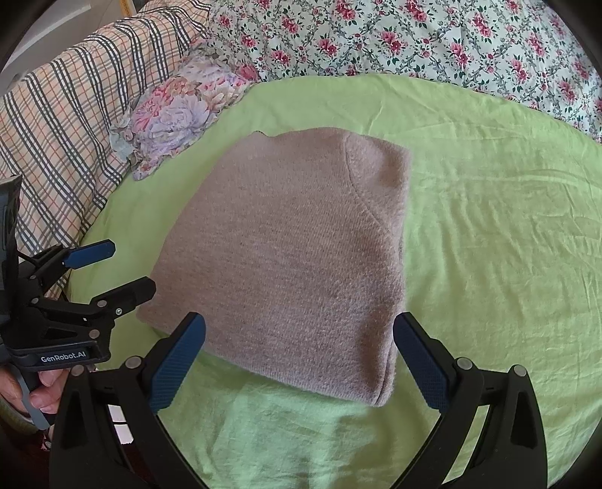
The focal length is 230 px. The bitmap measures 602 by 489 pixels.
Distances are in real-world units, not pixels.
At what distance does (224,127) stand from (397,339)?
1.796ft

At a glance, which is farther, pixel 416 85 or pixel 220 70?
pixel 220 70

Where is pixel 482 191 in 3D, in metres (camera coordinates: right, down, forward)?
(0.238, -0.073, 0.221)

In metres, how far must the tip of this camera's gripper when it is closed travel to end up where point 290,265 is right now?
0.045

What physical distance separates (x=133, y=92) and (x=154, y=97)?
0.278ft

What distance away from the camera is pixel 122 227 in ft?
1.166

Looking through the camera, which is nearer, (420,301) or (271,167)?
(420,301)

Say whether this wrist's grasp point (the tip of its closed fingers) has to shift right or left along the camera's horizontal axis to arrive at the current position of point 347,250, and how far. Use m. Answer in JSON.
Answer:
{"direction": "right", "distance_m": 0.034}

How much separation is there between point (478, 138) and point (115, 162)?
821mm

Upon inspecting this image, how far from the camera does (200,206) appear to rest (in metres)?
0.213

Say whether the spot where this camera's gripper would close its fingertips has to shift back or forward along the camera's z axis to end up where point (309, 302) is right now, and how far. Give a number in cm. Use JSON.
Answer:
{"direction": "forward", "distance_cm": 2.6}

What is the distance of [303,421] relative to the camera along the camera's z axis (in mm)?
134

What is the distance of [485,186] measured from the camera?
0.222 m

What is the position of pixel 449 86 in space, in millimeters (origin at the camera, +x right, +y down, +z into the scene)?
(298, -318, 298)

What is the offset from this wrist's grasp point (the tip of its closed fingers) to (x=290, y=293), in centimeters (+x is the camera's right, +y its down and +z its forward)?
(-0.6, -0.5, 3.1)

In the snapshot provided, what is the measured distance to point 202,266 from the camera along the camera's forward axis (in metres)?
0.180

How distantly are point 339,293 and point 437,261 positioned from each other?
0.364 feet

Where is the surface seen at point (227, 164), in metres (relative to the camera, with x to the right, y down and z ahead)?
(-0.086, -0.100, 0.258)

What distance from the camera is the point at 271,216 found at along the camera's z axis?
189 millimetres

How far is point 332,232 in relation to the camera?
0.569ft

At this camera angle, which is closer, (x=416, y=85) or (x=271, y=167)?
(x=271, y=167)

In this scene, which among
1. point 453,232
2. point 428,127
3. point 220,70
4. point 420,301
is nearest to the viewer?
point 420,301

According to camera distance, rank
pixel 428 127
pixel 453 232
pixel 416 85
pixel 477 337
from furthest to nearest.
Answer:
pixel 416 85 → pixel 428 127 → pixel 453 232 → pixel 477 337

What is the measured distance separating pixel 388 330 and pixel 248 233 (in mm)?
127

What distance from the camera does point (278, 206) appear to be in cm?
19.6

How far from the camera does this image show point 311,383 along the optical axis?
0.129m

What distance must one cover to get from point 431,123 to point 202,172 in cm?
41.3
